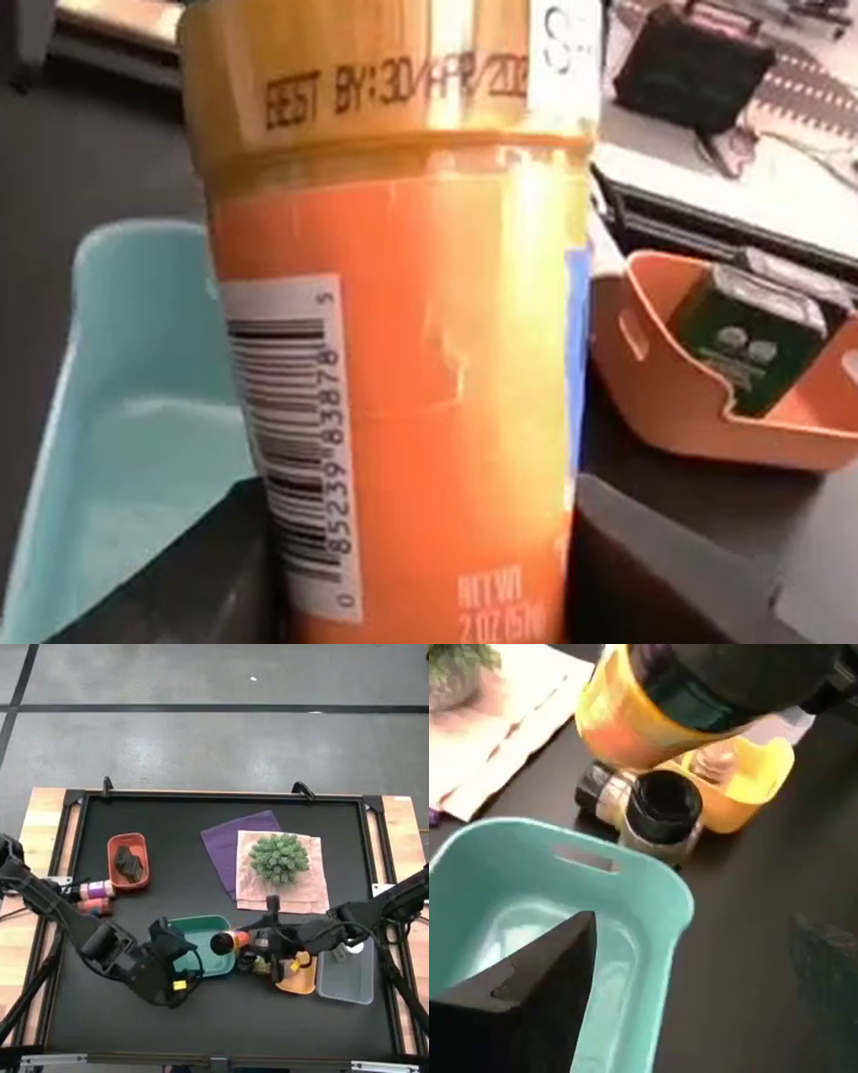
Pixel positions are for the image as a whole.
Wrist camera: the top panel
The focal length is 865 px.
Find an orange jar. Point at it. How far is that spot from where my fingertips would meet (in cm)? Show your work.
Where the fingertips would meet: pixel (413, 518), depth ≈ 10.9 cm
Orange jar: pixel (398, 347), depth ≈ 8.0 cm
Ahead = object depth - fingertip depth = 8.0 - 10.9 = -2.9 cm
Right of the fingertips ≈ -0.4 cm
Down from the fingertips ≈ -2.1 cm
Total distance = √(ahead² + right² + down²) = √((-2.9)² + (-0.4)² + (-2.1)²) = 3.6 cm
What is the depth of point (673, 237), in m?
0.580
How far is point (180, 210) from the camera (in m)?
0.472
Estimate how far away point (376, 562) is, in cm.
8.4
